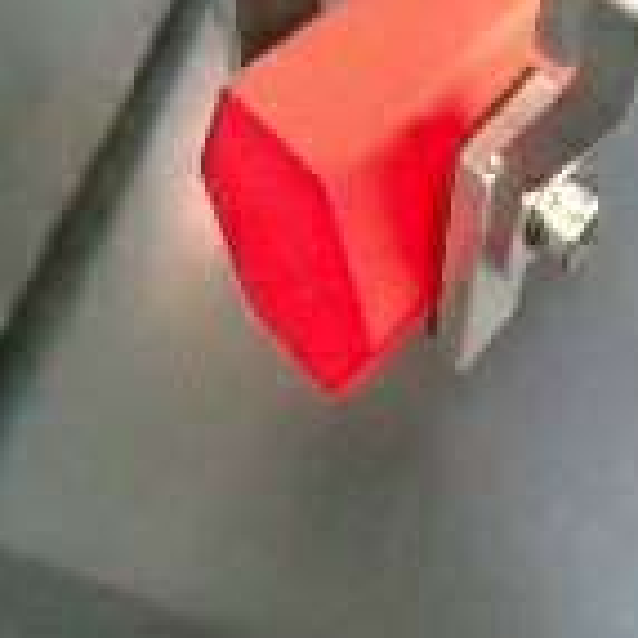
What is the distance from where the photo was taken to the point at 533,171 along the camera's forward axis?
0.348 ft

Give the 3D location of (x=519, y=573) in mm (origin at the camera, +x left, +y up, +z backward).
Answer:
(-45, -43, -154)

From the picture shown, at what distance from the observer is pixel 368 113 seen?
114mm

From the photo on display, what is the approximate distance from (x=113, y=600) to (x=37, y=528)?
0.03 metres

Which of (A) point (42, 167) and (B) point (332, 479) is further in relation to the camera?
(A) point (42, 167)

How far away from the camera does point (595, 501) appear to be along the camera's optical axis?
0.533ft

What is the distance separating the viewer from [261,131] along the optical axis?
0.11 m

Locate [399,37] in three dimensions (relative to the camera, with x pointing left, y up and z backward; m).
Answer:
(-0.014, 0.037, -0.124)

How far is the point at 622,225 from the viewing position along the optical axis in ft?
0.68

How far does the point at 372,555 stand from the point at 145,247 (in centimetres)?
9.8

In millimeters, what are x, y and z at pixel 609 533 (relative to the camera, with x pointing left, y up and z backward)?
(-68, -37, -159)

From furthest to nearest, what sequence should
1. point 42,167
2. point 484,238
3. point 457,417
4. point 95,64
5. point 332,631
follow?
point 95,64 > point 42,167 > point 457,417 > point 332,631 > point 484,238

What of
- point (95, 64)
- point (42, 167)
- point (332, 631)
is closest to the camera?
point (332, 631)

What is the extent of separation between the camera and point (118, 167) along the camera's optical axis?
8.81 inches

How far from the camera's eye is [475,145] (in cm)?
10.3

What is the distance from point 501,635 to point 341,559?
37 mm

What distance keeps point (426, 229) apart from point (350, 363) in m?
0.02

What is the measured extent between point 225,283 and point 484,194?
0.355 feet

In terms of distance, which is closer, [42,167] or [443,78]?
[443,78]

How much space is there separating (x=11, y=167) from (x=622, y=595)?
0.17 m

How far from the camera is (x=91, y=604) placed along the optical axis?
13.7 centimetres

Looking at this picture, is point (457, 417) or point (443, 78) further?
point (457, 417)

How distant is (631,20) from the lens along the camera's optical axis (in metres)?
0.09
